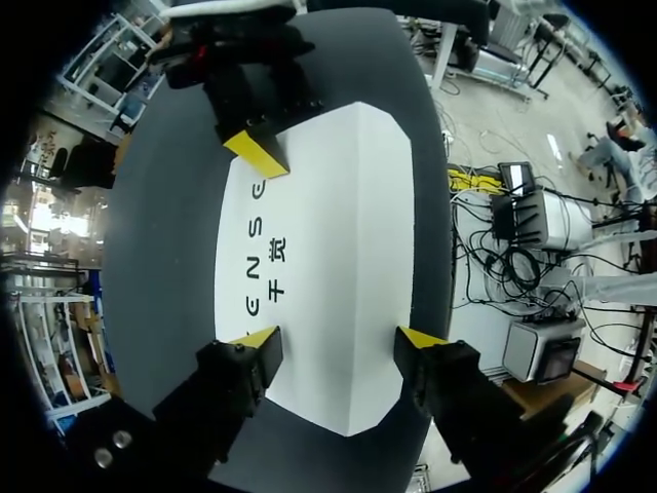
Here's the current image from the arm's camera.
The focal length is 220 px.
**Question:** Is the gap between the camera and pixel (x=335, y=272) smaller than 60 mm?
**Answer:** no

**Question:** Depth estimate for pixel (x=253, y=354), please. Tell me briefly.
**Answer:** 76 mm from the camera.

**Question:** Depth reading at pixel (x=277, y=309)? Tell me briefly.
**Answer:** Somewhere near 118 mm.

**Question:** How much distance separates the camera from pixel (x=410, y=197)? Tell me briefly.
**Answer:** Roughly 125 mm from the viewpoint.

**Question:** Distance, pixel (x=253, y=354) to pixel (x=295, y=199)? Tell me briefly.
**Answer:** I'd say 82 mm.

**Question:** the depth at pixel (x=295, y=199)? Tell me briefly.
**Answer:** Around 116 mm.

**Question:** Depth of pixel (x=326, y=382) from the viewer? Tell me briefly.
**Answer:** Pixel (x=326, y=382) sits about 98 mm away.

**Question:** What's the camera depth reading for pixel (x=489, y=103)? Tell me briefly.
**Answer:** The depth is 875 mm.

